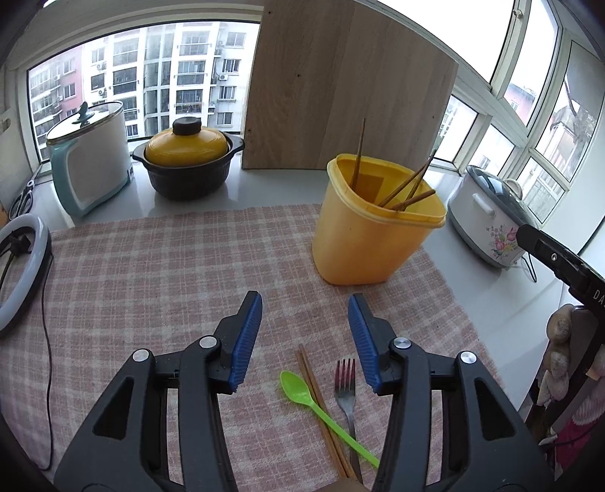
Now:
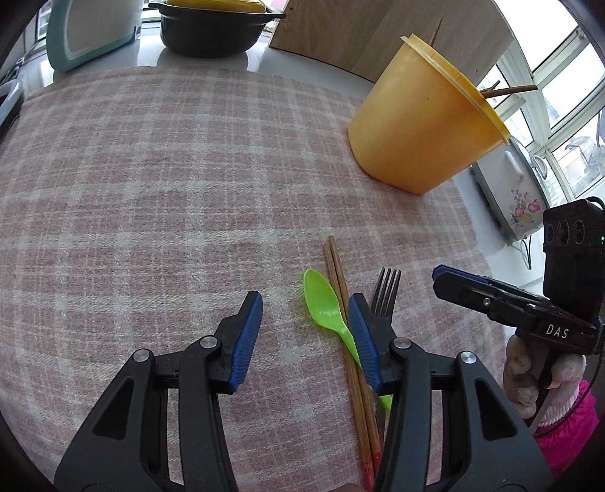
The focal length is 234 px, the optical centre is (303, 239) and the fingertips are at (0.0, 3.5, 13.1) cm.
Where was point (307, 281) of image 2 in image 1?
[283, 378]
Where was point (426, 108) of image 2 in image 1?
[351, 236]
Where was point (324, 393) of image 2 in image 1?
[306, 441]
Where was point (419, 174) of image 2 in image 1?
[375, 268]
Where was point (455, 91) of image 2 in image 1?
[367, 220]
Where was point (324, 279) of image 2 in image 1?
[296, 375]
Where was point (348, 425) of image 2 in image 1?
[328, 462]
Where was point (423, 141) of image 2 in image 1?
[360, 256]
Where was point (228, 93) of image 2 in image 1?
[214, 240]
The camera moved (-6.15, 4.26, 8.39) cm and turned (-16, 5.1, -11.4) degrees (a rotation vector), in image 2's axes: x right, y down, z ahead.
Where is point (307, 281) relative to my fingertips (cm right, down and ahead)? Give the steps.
Same point in image 1: (283, 378)
Lens distortion: too large to triangulate
Depth ≈ 14.2 cm
Right of the camera = (x - centre x) · depth / focal length = (307 - 303) · 14.2 / 234 = 0.2 cm
Down from the camera = (y - centre y) · depth / focal length = (281 - 239) · 14.2 / 234 = 2.5 cm
Offset = (right, down, depth) - fingertips = (0.2, 2.5, 14.2) - (0.0, 3.5, 13.1) = (0.2, -1.0, 1.1) cm
Would closing now pinch that exact spot? maybe
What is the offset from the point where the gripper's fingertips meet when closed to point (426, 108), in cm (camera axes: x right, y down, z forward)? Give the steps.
Same point in image 1: (351, 236)
Lens distortion: too large to triangulate
Depth ≈ 14.4 cm
Right of the camera ≈ 9.7 cm
Down from the camera ≈ -10.3 cm
Offset = (right, down, depth) - fingertips = (9.7, -10.3, 14.4) - (0.0, 3.5, 13.1) = (9.7, -13.8, 1.3) cm
Would closing now pinch that exact spot? no
